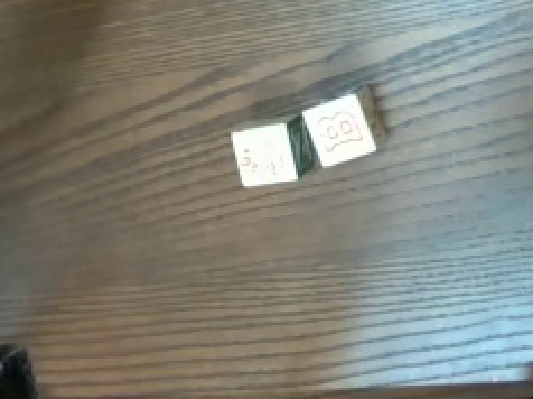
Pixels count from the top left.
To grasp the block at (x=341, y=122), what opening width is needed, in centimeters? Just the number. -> 3.5
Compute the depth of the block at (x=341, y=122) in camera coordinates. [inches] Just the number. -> 14.0
